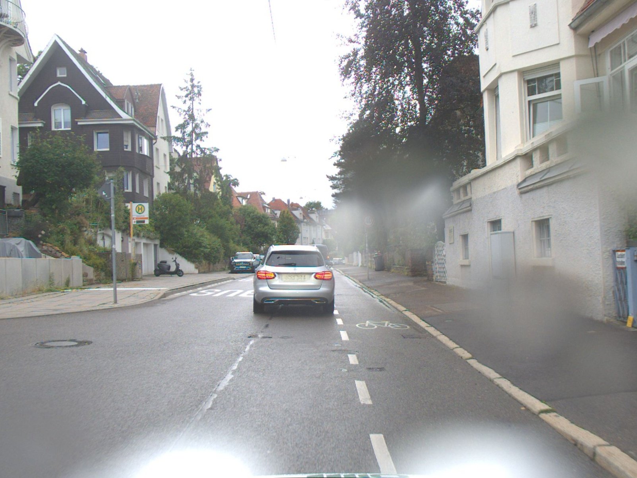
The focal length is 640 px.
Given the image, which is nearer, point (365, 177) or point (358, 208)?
point (365, 177)

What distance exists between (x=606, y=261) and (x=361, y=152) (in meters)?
15.5

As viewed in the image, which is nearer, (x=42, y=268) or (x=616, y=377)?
(x=616, y=377)

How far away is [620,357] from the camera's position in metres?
7.22

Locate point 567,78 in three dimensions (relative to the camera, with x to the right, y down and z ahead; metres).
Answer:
(5.24, -3.22, 13.47)

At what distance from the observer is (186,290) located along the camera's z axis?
2149cm

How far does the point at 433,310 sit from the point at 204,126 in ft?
153

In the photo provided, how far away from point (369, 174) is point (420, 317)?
1129 cm

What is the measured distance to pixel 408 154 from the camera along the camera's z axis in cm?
2242

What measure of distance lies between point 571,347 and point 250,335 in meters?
4.87

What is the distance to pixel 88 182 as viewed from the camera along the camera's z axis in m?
28.1

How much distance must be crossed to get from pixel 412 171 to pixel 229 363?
1593 centimetres

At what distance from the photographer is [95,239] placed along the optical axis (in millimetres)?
29859

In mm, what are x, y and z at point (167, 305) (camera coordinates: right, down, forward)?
(-3741, 1574, 16009)

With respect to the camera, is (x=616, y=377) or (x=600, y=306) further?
(x=600, y=306)

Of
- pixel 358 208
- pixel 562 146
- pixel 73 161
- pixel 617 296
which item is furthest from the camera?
pixel 358 208

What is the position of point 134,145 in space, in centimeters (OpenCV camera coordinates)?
(-1444, -695, 5063)

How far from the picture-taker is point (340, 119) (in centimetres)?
2216

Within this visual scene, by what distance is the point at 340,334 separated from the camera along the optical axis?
1088cm

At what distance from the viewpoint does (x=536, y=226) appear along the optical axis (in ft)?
41.2

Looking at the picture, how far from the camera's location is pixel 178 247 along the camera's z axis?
48827mm

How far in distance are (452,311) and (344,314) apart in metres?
2.34

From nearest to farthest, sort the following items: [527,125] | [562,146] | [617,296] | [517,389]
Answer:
[517,389]
[617,296]
[562,146]
[527,125]
